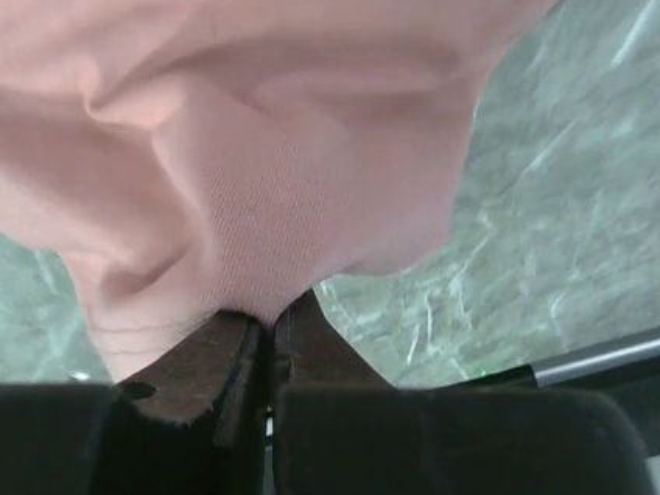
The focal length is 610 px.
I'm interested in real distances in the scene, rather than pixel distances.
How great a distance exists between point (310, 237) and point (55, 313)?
0.146 metres

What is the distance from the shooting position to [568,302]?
26.9cm

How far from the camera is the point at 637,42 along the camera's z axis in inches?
7.76

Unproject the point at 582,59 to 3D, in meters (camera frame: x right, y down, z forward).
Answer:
(0.082, -0.061, 0.199)

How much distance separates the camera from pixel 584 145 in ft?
0.720

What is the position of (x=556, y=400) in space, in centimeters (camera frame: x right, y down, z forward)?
(1.2, 0.8, 3.5)

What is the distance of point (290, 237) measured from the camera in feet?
0.459

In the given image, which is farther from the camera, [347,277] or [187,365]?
[347,277]

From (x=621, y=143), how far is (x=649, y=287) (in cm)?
7.9

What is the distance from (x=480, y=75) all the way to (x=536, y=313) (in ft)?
0.398

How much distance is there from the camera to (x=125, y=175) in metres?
0.184

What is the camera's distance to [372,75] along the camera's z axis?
0.577ft

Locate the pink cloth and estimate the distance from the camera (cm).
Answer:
(224, 36), 17.2 cm

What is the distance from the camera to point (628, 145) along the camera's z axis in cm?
22.2

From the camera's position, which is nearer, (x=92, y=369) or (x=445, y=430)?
(x=445, y=430)

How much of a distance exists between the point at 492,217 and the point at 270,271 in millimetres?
129

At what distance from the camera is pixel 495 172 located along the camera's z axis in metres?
0.222

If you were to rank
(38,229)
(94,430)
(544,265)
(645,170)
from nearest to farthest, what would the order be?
(94,430), (38,229), (645,170), (544,265)
